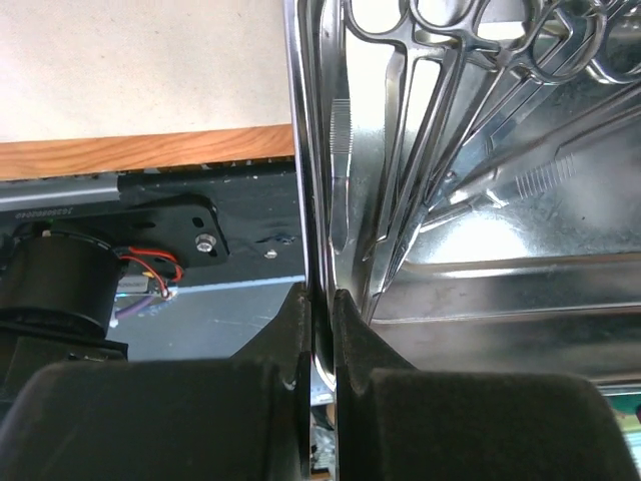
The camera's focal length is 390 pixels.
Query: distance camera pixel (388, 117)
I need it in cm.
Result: 14.3 cm.
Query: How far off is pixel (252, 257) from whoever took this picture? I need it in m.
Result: 0.304 m.
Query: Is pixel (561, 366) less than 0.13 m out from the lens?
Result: Nope.
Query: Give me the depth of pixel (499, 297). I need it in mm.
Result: 187 mm.
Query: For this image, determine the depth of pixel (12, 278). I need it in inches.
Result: 9.0 in.
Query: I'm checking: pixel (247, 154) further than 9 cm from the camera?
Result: Yep.
